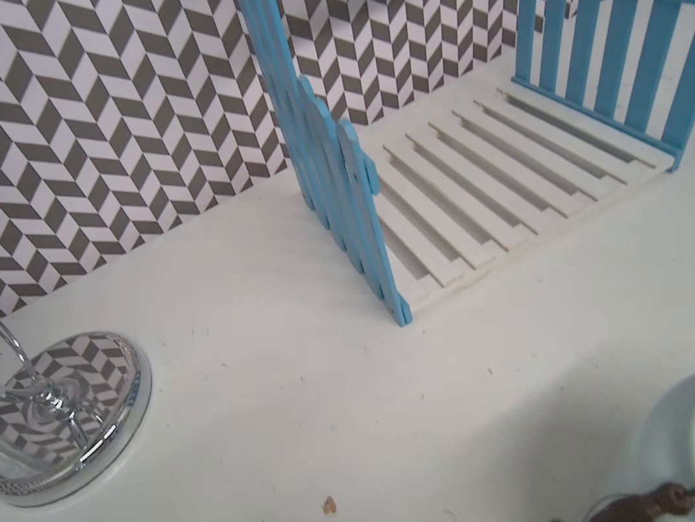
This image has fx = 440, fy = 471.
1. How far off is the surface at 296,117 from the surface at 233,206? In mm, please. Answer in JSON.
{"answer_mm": 193}
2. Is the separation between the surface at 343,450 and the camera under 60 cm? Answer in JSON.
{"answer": true}
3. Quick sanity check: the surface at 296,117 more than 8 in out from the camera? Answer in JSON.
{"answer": true}
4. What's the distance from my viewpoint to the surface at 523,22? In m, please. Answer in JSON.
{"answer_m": 0.516}
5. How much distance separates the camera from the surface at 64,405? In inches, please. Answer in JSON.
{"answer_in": 13.4}
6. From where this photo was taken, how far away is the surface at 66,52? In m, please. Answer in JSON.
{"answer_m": 0.403}
